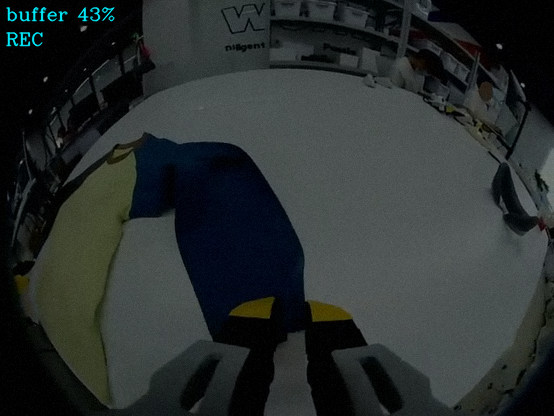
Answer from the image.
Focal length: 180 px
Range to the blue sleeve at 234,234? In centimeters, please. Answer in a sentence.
Measured from the camera, the blue sleeve at 234,234 is 14.8 centimetres away.
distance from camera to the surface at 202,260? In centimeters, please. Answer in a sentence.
The estimated depth of the surface at 202,260 from the camera is 13.6 centimetres.
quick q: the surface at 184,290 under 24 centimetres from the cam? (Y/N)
Y
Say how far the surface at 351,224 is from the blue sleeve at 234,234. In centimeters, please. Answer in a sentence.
The estimated distance from the blue sleeve at 234,234 to the surface at 351,224 is 10.6 centimetres.
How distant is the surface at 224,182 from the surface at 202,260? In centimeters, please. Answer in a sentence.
Measured in 3D, the distance from the surface at 202,260 to the surface at 224,182 is 8.3 centimetres.
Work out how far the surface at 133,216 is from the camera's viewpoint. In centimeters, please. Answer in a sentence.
The camera is separated from the surface at 133,216 by 16.0 centimetres.
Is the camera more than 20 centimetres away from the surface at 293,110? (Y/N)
Y
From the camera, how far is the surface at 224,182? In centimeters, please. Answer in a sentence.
From the lens, the surface at 224,182 is about 17.8 centimetres away.
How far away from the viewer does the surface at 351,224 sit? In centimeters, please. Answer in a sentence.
The distance from the camera to the surface at 351,224 is 16.2 centimetres.
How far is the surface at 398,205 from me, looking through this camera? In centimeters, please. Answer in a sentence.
The distance from the camera to the surface at 398,205 is 17.8 centimetres.
